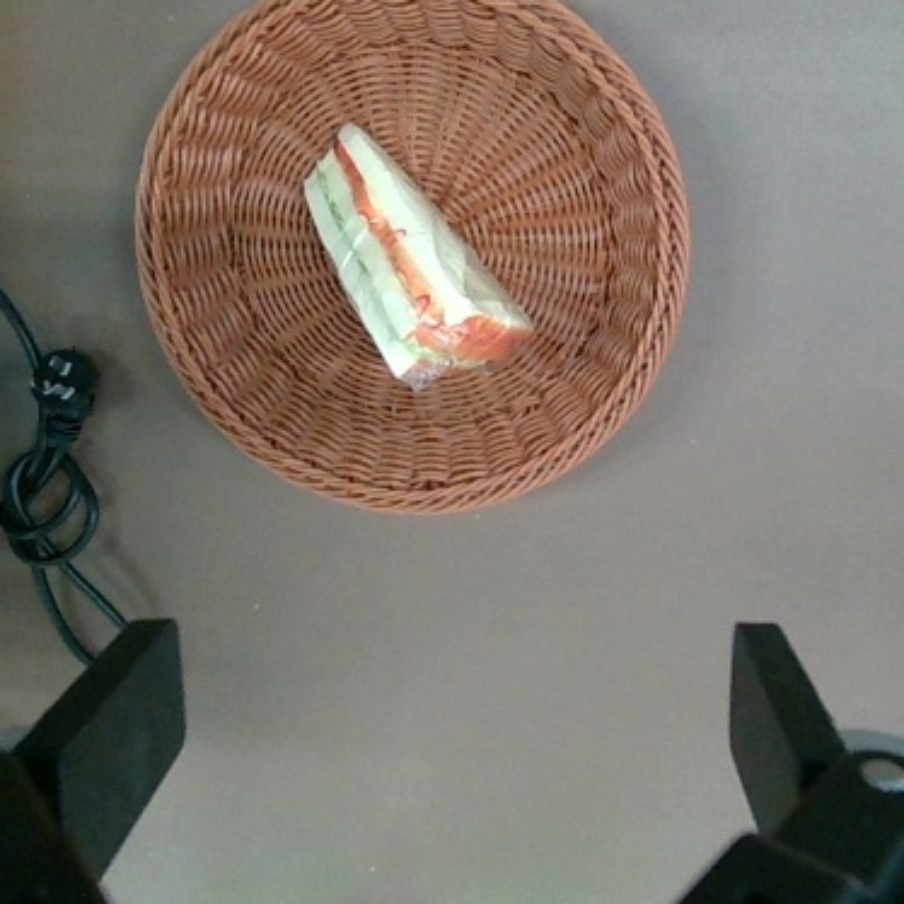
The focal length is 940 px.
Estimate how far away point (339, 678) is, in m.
0.617
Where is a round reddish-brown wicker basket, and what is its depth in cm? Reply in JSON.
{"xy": [603, 397], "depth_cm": 51.3}
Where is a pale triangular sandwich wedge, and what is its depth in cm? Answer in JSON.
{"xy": [412, 255], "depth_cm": 44.7}
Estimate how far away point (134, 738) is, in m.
0.131
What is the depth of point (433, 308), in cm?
43.1
